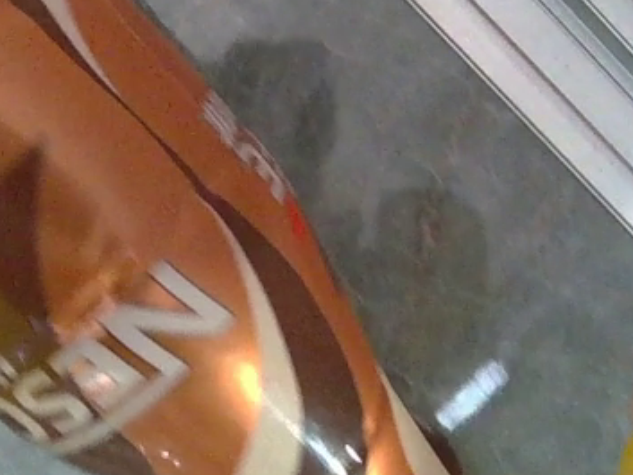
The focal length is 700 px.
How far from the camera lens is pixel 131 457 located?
91 mm

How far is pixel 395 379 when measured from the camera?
0.15m

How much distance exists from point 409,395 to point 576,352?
3.6cm

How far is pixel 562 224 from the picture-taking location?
0.483 ft

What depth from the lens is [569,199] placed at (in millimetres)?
146

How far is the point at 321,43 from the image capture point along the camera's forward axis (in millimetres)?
136

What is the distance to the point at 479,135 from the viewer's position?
0.466 ft

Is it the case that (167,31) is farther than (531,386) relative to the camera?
No

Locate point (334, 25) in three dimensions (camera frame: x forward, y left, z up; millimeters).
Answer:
(135, -3, 41)

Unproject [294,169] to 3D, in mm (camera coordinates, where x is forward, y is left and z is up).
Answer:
(140, 4, 14)

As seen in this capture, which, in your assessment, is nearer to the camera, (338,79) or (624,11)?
(338,79)

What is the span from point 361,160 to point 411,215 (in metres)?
0.01

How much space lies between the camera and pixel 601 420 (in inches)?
6.17

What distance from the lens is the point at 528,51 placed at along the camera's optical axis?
0.476 feet

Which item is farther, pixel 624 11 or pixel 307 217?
pixel 624 11

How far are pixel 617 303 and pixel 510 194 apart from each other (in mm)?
33

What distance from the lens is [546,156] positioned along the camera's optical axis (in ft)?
0.47

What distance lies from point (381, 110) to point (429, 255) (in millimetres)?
31

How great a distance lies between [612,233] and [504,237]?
0.89 inches

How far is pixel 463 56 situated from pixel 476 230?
0.04 meters

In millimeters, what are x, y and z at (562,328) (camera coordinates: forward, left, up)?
(152, -51, -19)
